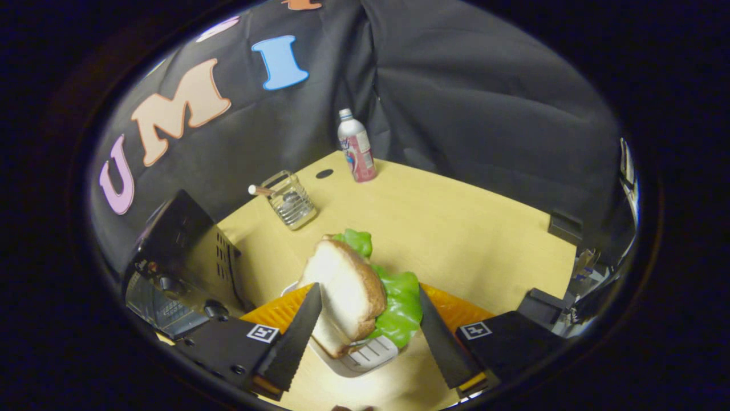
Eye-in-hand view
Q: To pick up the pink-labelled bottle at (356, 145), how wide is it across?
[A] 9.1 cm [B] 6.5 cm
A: B
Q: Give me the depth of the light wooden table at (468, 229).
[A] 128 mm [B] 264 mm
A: B
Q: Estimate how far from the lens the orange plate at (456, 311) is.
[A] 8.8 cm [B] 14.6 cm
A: A
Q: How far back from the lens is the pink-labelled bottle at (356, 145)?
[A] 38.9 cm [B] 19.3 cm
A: A
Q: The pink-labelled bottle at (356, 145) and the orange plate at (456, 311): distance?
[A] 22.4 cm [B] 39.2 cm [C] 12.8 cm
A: B
